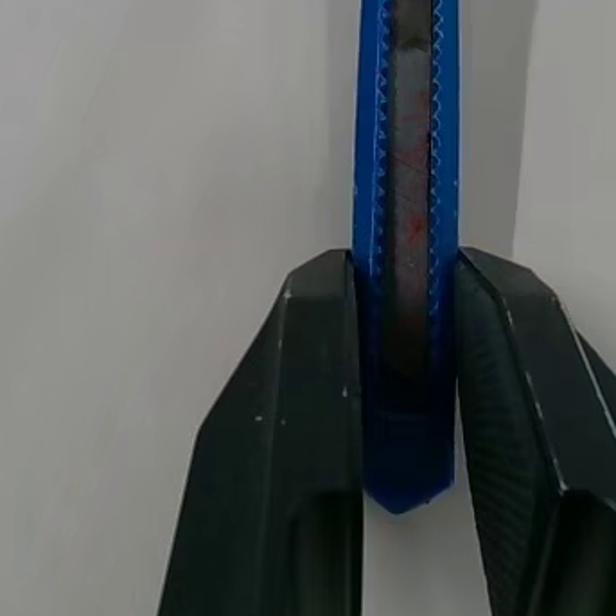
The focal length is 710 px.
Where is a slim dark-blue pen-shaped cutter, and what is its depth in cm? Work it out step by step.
Pixel: (408, 137)
Edges: (357, 144), (459, 147)
Span in pixels = √((459 - 357)² + (147 - 144)²) = 102 px
Physical span ≈ 1.4 cm
Depth = focal length × physical span / span in pixels = 710 × 1.4 / 102 = 9.7 cm
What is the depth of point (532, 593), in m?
0.064
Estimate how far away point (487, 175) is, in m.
0.101
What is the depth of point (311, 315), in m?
0.074
